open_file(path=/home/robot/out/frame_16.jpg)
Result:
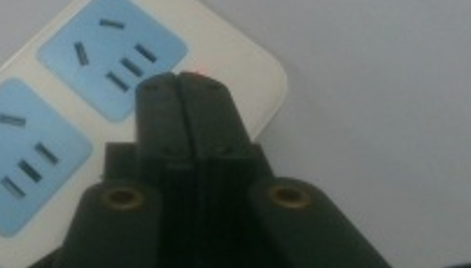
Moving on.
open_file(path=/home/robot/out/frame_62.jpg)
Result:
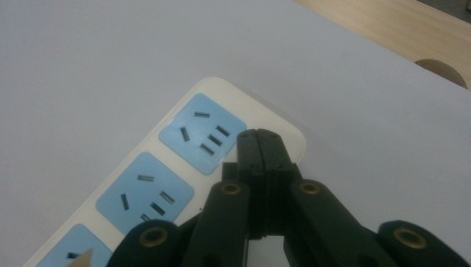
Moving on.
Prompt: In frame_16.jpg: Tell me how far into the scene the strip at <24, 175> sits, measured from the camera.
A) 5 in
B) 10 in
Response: A

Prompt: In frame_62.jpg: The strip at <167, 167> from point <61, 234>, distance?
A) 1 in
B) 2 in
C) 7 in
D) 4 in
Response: B

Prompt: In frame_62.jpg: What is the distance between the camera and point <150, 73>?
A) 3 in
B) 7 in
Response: B

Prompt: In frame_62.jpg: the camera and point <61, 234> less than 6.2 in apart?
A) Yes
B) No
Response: A

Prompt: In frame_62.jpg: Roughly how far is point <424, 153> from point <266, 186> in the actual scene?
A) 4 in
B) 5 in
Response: B

